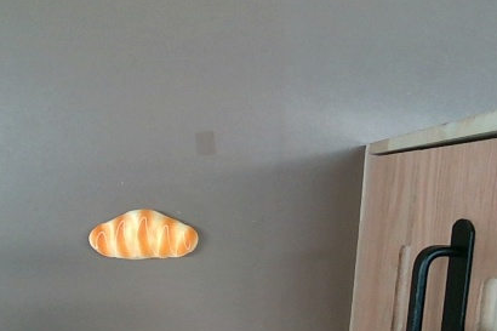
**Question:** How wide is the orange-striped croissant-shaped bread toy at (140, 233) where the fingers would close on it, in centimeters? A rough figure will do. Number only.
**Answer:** 6

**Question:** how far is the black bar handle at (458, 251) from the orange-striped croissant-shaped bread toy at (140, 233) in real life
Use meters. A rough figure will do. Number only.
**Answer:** 0.36

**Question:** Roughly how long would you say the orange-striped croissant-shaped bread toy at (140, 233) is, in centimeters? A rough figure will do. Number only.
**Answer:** 13

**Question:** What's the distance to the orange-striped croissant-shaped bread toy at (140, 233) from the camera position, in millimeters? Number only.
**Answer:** 583

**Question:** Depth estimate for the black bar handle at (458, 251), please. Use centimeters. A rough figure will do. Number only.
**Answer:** 34

